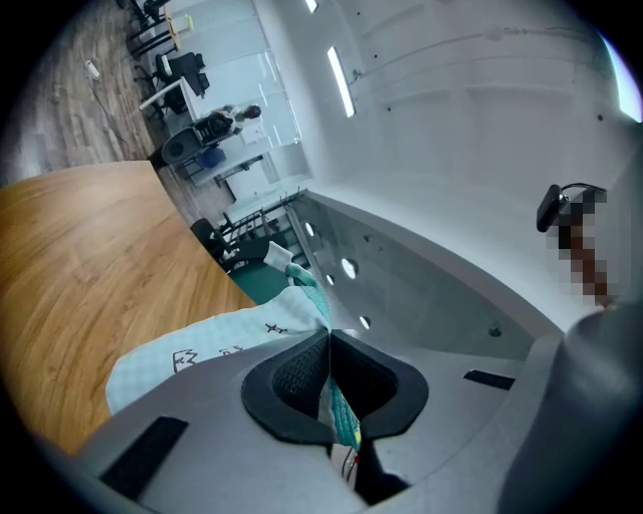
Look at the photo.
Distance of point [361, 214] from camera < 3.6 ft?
No
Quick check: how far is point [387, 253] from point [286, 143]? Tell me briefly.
Close to 11.8 ft.
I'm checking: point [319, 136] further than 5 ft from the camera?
Yes
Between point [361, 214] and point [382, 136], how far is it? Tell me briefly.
The distance is about 7.4 ft.
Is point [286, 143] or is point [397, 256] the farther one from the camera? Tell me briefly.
I'd go with point [397, 256].
